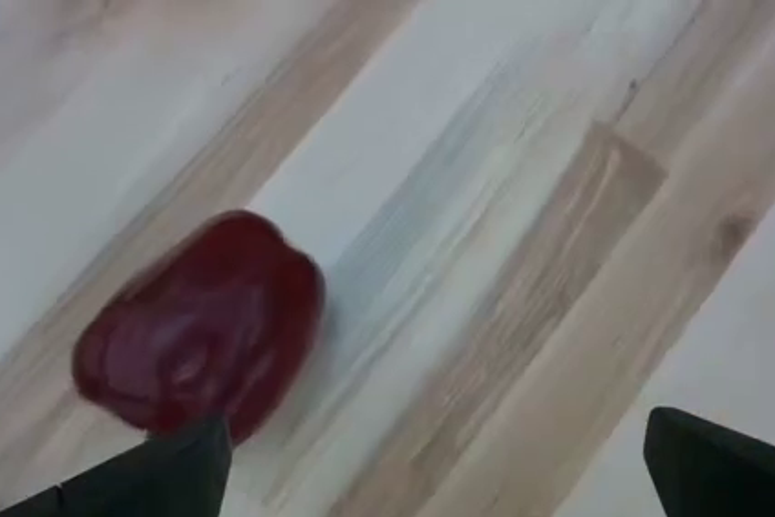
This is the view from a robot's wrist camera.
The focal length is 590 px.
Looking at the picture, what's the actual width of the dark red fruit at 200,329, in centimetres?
approximately 7.6cm

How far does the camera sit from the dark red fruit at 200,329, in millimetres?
approximately 182mm

